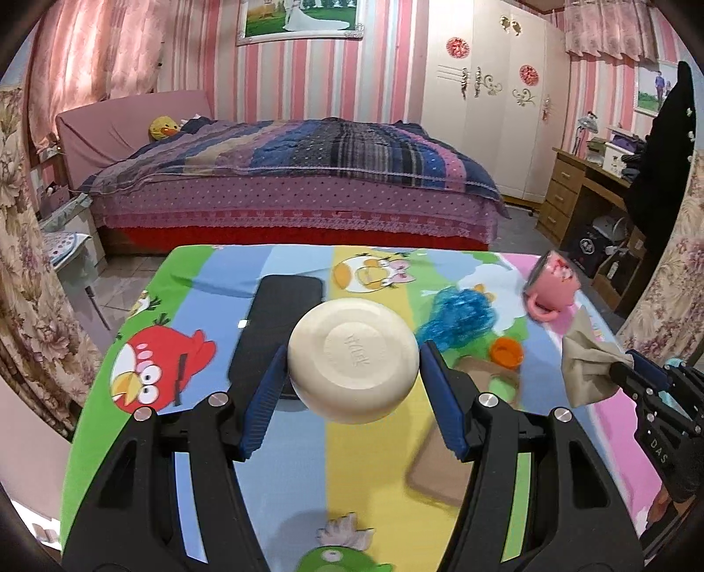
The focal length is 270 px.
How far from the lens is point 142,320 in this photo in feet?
0.863

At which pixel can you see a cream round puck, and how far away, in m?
[352, 359], 0.104 m

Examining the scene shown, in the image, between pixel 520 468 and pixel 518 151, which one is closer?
pixel 520 468

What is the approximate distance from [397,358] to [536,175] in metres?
2.943

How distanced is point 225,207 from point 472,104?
7.052 feet

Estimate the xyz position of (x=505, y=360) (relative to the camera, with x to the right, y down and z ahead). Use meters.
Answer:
(0.164, 0.086, 0.248)

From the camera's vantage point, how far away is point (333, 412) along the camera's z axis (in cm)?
9.6

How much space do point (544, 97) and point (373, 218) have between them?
94.84 inches

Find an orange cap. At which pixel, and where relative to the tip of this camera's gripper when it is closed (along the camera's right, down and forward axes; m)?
[506,352], offset (0.169, 0.045, 0.125)

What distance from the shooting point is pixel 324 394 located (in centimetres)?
9.5

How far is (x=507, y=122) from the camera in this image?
1.882 metres

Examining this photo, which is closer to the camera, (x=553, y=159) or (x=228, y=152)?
(x=228, y=152)

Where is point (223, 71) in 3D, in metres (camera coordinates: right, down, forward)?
(-1.390, -2.257, 2.054)

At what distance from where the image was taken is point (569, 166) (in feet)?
4.681

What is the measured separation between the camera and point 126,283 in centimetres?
103.0

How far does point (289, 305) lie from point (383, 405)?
0.678 feet

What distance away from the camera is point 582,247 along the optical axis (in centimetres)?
142.7

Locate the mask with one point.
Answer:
[585, 365]

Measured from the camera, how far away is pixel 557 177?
62.60 inches

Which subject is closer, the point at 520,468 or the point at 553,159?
the point at 520,468

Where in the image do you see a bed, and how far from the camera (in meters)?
(286, 176), 0.945 meters
